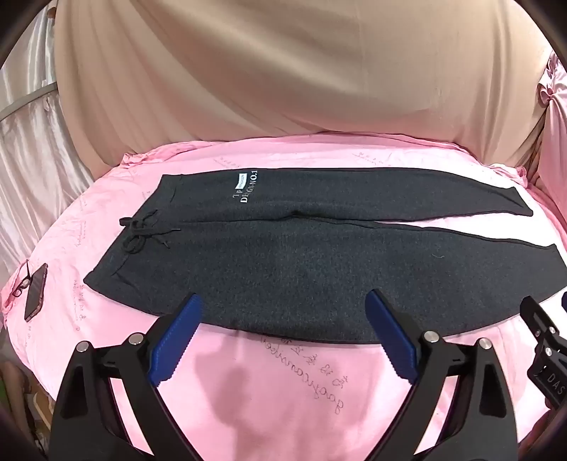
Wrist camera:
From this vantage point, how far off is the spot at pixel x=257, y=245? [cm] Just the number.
28.4

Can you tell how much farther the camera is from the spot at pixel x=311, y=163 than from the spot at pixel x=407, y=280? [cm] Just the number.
24.7

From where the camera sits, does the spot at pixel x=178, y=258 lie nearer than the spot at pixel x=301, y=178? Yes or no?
yes

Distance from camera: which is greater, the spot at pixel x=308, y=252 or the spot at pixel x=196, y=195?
spot at pixel x=196, y=195

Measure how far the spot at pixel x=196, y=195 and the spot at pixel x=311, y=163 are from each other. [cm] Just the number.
25.8

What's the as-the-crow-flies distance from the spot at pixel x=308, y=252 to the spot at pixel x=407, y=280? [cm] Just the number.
12.8

